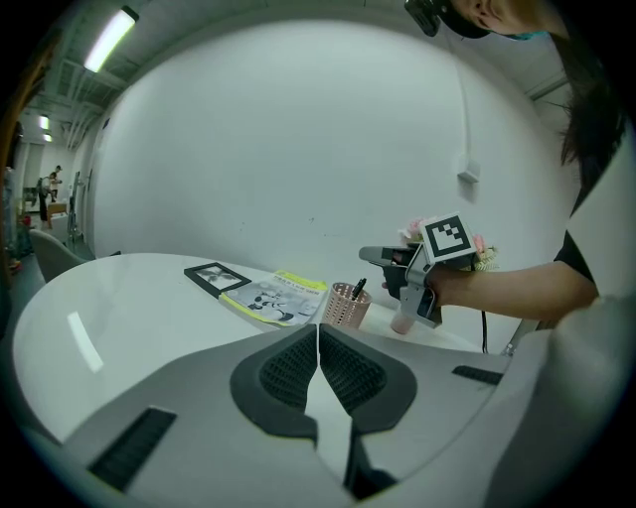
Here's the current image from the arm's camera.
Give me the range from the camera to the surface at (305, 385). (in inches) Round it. 3 in
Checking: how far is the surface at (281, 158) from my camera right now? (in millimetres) 461 mm
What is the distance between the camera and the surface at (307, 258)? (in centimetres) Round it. 51 cm
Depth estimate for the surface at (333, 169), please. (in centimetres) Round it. 46 cm
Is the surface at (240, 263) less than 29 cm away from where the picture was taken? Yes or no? No
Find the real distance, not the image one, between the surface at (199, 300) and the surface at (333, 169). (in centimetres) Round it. 53 cm
